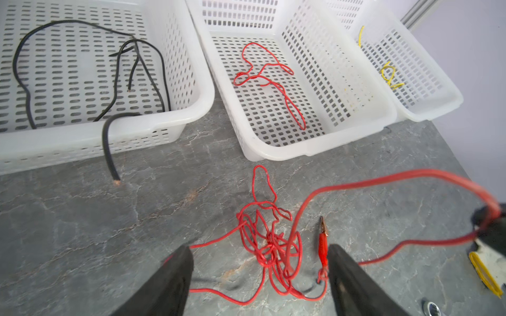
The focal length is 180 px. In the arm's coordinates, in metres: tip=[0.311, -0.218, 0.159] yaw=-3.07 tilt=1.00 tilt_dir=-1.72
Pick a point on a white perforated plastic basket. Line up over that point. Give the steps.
White perforated plastic basket: pixel (334, 88)
Going straight down, the gripper lands at: (216, 259)
Gap right in the picture ~ 0.190 m
Gap up in the picture ~ 0.267 m
Picture right, in the arm's axes = (cos(yaw), sin(yaw)) = (cos(-3.07), sin(-3.07)) = (-0.997, -0.072)
Picture up, in the arm's axes = (-sin(yaw), cos(yaw)) = (0.072, -0.997)
Move = gap right * picture right + gap up * picture up = 0.190 * (-0.997, -0.072) + 0.267 * (0.072, -0.997) = (-0.170, -0.280) m
New position = tip + move = (0.311, -0.218) + (-0.170, -0.280) = (0.141, -0.498) m
Length of the move = sqrt((-0.170)**2 + (-0.280)**2) = 0.328 m
Lined up to begin with (within 0.02 m)? 0.328 >= 0.02, so no
